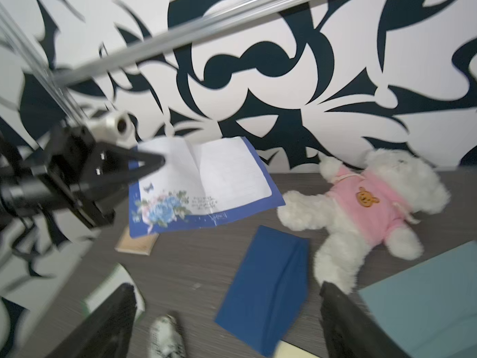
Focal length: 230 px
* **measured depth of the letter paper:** 0.27 m.
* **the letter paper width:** 0.16 m.
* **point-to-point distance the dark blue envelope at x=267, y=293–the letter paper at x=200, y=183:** 0.30 m.
